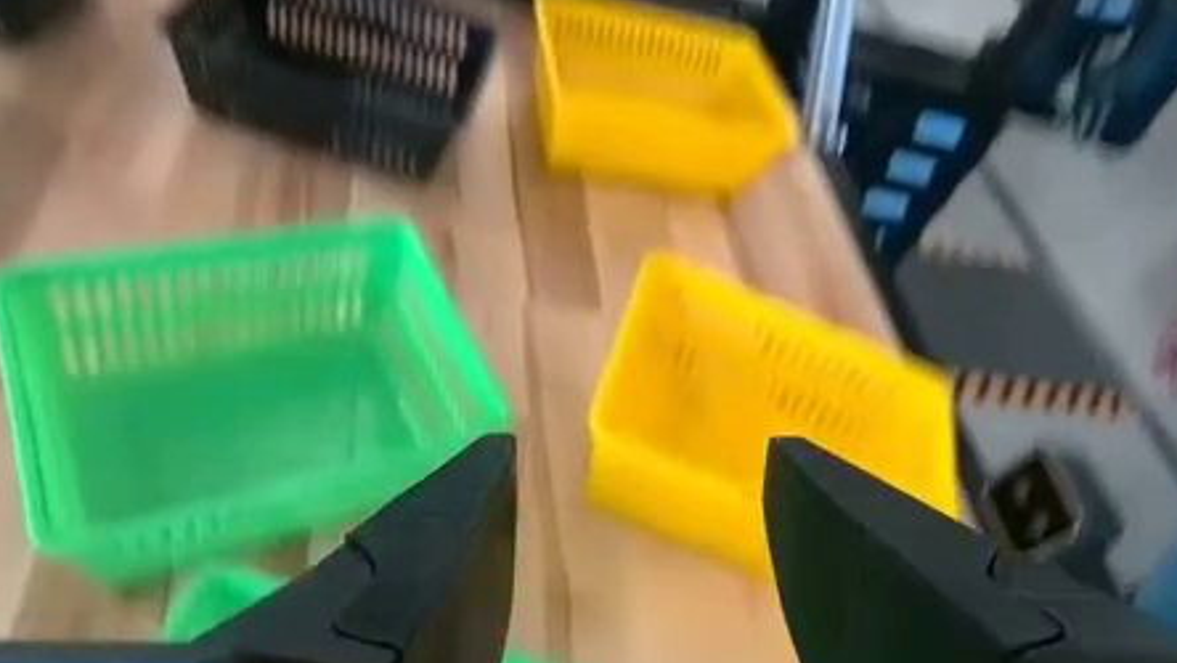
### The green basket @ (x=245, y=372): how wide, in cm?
around 15.1 cm

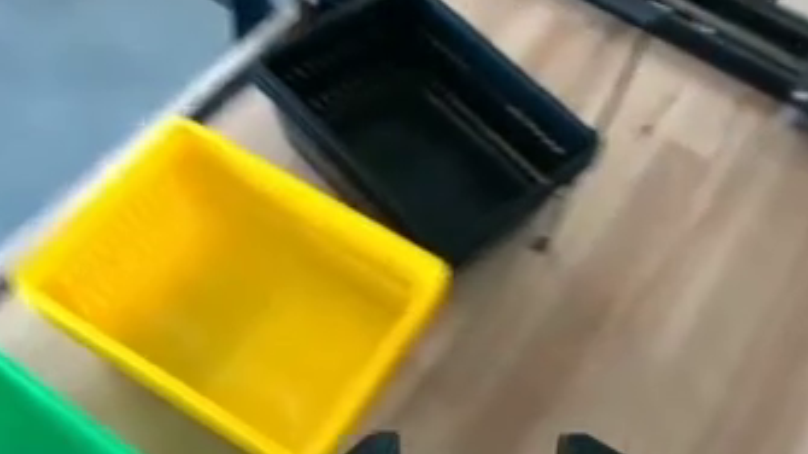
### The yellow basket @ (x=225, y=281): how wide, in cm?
around 15.5 cm

